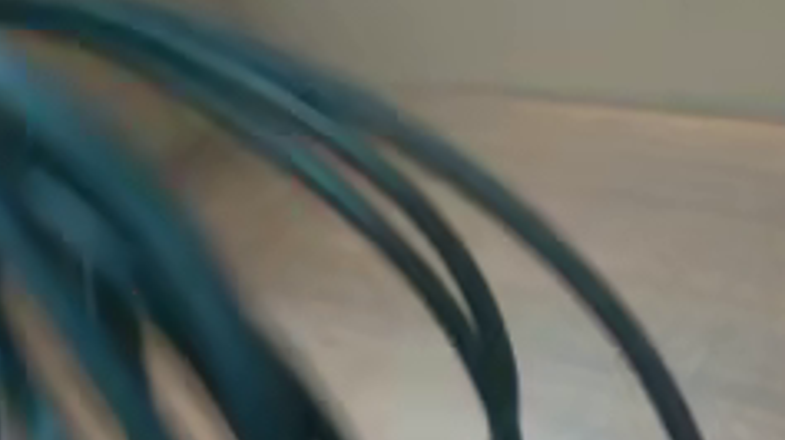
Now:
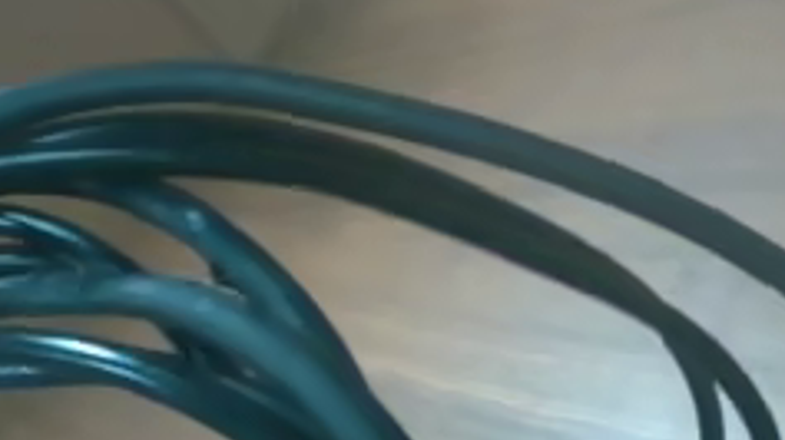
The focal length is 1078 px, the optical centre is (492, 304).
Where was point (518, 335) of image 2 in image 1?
out of view
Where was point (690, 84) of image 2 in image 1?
[618, 268]
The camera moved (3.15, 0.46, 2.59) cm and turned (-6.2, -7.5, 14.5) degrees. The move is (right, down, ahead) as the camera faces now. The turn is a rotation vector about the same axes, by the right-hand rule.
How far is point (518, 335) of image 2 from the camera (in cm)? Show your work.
In image 1: out of view, so can't triangulate
Depth by eye ≈ 58.1 cm
